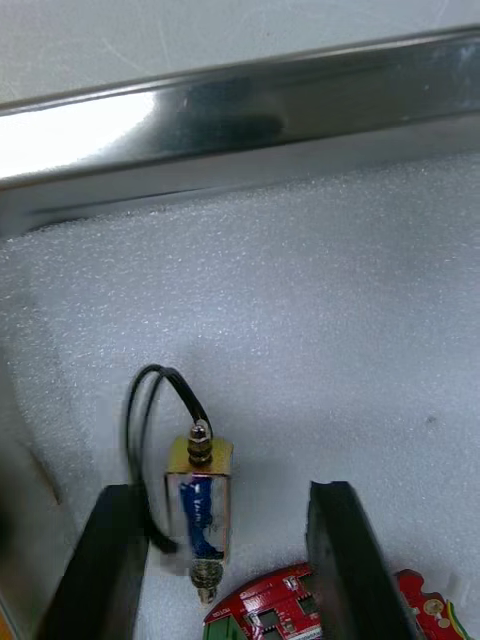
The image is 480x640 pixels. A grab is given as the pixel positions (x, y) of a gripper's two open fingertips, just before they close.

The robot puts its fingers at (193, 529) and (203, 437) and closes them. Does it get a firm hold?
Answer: No

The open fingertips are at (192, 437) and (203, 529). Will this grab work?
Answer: No

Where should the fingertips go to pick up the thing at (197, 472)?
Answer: [[126, 492], [267, 497]]

